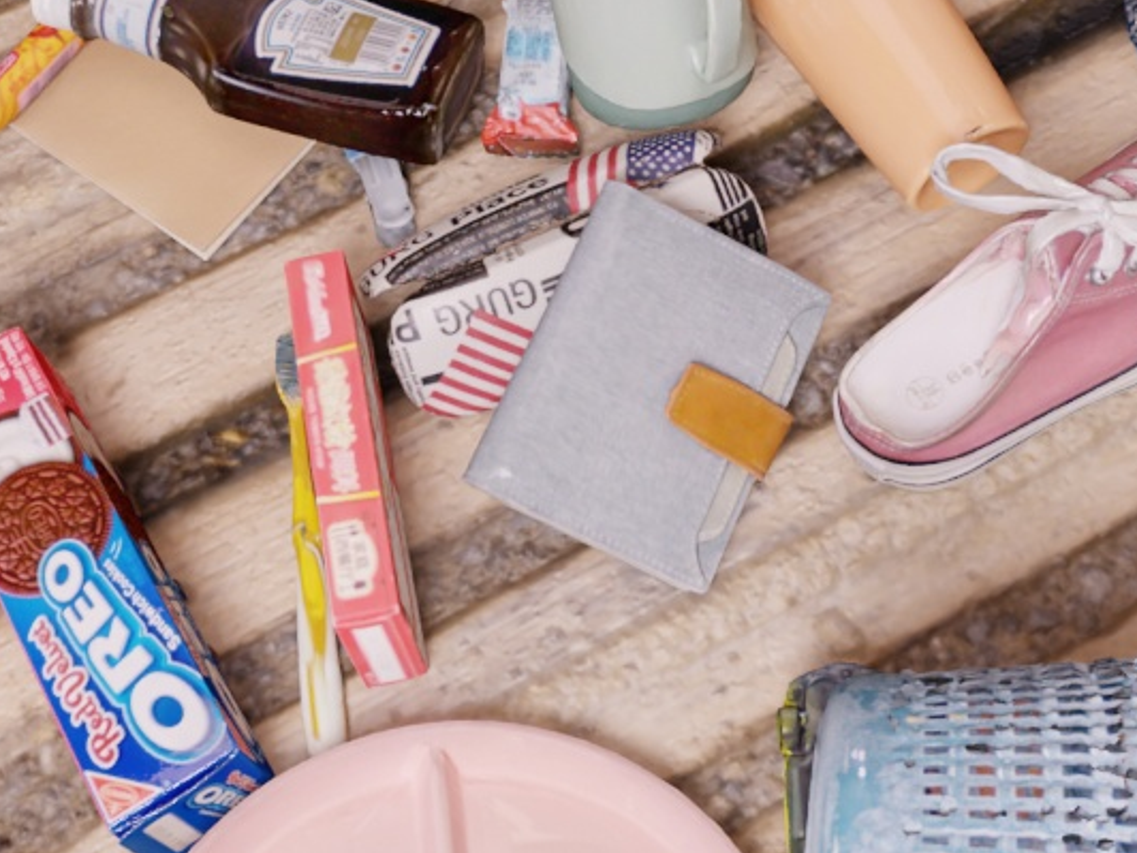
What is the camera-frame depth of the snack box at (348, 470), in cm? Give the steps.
Edge pixels: (312, 255), (387, 685)
Physical size parallel to the image plane ≈ 16.7 cm
Apparent size = √((387 - 312)² + (685 - 255)²) = 436 px
Focal length ≈ 1960 px
Distance = focal length · physical size / apparent size = 1960 · 16.7 / 436 = 75.1 cm
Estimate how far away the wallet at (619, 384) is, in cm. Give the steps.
Edge pixels: (728, 238), (580, 542)
Physical size parallel to the image plane ≈ 12.9 cm
Apparent size = √((728 - 580)² + (542 - 238)²) = 338 px
Distance = focal length · physical size / apparent size = 1960 · 12.9 / 338 = 74.8 cm
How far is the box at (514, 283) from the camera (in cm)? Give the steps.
Edge pixels: (397, 383), (746, 182)
Physical size parallel to the image plane ≈ 16.6 cm
Apparent size = √((746 - 397)² + (383 - 182)²) = 403 px
Distance = focal length · physical size / apparent size = 1960 · 16.6 / 403 = 80.7 cm
